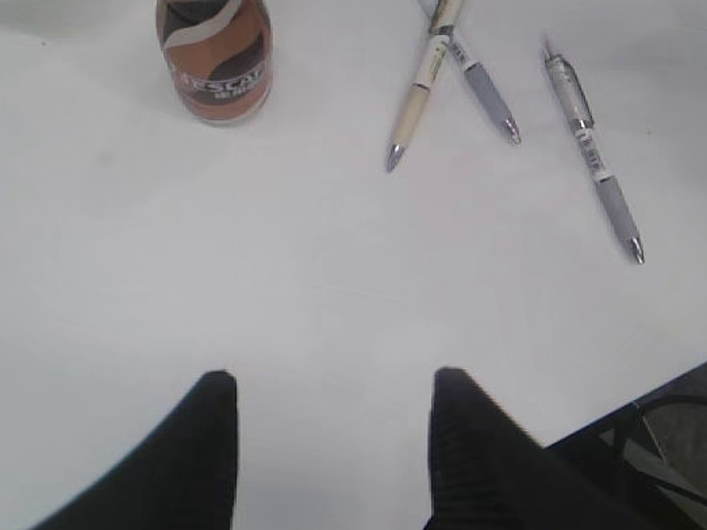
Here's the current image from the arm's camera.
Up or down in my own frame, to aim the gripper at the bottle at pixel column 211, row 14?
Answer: up
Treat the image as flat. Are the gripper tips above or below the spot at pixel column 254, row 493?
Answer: Above
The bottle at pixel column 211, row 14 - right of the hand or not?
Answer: No
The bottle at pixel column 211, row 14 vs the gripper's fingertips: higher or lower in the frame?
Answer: Higher
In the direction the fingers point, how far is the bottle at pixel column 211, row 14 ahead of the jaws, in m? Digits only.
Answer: 0.210
